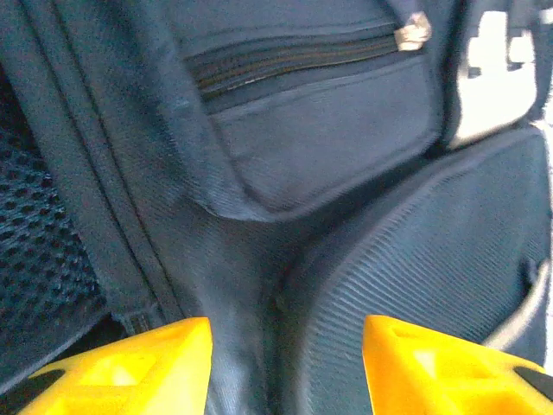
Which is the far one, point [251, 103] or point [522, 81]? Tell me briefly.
Point [522, 81] is the more distant one.

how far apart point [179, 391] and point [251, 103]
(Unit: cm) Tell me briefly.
approx 6.7 cm

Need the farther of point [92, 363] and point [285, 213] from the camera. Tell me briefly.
The more distant is point [285, 213].

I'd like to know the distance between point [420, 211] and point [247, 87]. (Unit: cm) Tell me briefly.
My estimate is 8.4 cm.

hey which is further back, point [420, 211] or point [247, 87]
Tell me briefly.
Point [420, 211] is further away.

